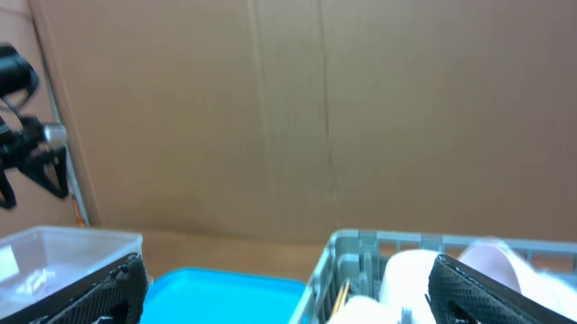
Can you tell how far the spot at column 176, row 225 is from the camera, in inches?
Approx. 32.8 in.
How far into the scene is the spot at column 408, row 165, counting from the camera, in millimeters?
Approx. 584 mm.
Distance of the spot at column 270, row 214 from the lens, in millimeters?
Approx. 713 mm.
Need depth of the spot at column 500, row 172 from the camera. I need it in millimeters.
Approx. 535 mm.
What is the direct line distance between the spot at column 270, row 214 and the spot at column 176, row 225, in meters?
Approx. 0.303 m.
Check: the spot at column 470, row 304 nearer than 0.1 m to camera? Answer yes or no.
Yes.
